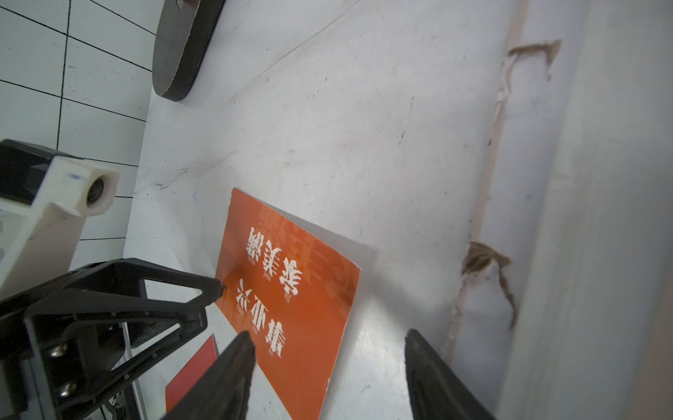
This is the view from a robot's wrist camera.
The orange card at (291, 282) sits 15.0 cm from the camera.
Measured against the claw, the orange card at (291, 282) lies left.
